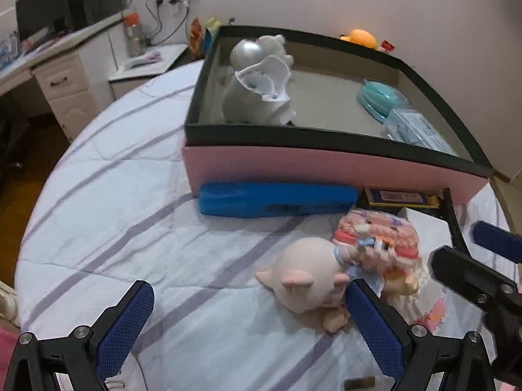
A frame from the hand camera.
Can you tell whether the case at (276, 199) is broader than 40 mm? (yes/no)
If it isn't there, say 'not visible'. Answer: No
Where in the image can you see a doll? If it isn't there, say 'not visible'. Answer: (306, 280)
